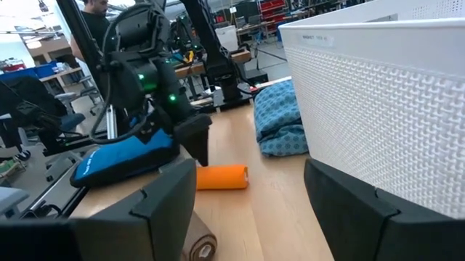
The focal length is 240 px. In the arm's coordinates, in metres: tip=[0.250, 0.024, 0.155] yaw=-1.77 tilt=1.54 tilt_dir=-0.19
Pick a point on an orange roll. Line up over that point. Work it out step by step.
Orange roll: pixel (216, 177)
Spot straight below the gripper: below the picture
Gap right in the picture ≈ -0.072 m
Gap up in the picture ≈ 0.226 m
Picture right, in the arm's axes = (cos(yaw), sin(yaw)) = (cos(-1.77), sin(-1.77)) = (-0.198, -0.980)
Picture up, in the arm's axes = (-sin(yaw), cos(yaw)) = (0.980, -0.198)
Move = gap right × picture right + gap up × picture up = -0.072 × (-0.198, -0.980) + 0.226 × (0.980, -0.198) = (0.236, 0.026) m
New position = tip + move = (0.250, 0.024) + (0.236, 0.026) = (0.486, 0.050) m
Length of the move = √(0.236² + 0.026²) = 0.237 m
Already lined up (within 0.02 m)? 0.237 ≥ 0.02, so no
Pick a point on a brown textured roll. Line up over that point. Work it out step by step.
Brown textured roll: pixel (199, 249)
Spot straight below the gripper: below the picture
Gap right in the picture ≈ -0.086 m
Gap up in the picture ≈ 0.095 m
Picture right, in the arm's axes = (cos(yaw), sin(yaw)) = (cos(-1.77), sin(-1.77)) = (-0.198, -0.980)
Picture up, in the arm's axes = (-sin(yaw), cos(yaw)) = (0.980, -0.198)
Move = gap right × picture right + gap up × picture up = -0.086 × (-0.198, -0.980) + 0.095 × (0.980, -0.198) = (0.110, 0.065) m
New position = tip + move = (0.250, 0.024) + (0.110, 0.065) = (0.360, 0.089) m
Length of the move = √(0.110² + 0.065²) = 0.128 m
Already lined up (within 0.02 m)? 0.128 ≥ 0.02, so no
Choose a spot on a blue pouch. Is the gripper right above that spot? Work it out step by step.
Blue pouch: pixel (125, 159)
Spot straight below the gripper: below the picture
Gap right in the picture ≈ -0.260 m
Gap up in the picture ≈ 0.316 m
Picture right, in the arm's axes = (cos(yaw), sin(yaw)) = (cos(-1.77), sin(-1.77)) = (-0.198, -0.980)
Picture up, in the arm's axes = (-sin(yaw), cos(yaw)) = (0.980, -0.198)
Move = gap right × picture right + gap up × picture up = -0.260 × (-0.198, -0.980) + 0.316 × (0.980, -0.198) = (0.361, 0.192) m
New position = tip + move = (0.250, 0.024) + (0.361, 0.192) = (0.611, 0.216) m
Length of the move = √(0.361² + 0.192²) = 0.409 m
Lined up (within 0.02 m)? 0.409 ≥ 0.02, so no
